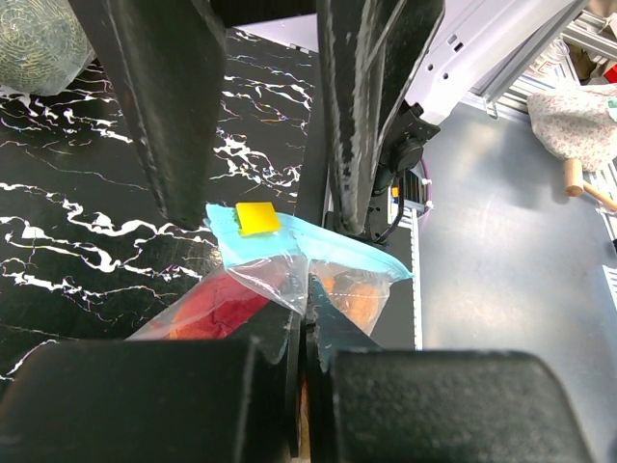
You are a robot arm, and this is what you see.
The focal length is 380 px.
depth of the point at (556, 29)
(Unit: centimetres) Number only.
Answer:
58.2
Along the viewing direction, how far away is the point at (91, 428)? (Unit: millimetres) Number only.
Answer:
30
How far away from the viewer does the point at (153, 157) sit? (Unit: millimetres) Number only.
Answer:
96
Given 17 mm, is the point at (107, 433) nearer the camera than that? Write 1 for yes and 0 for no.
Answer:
0
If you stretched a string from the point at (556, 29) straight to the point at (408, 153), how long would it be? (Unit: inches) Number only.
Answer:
16.0
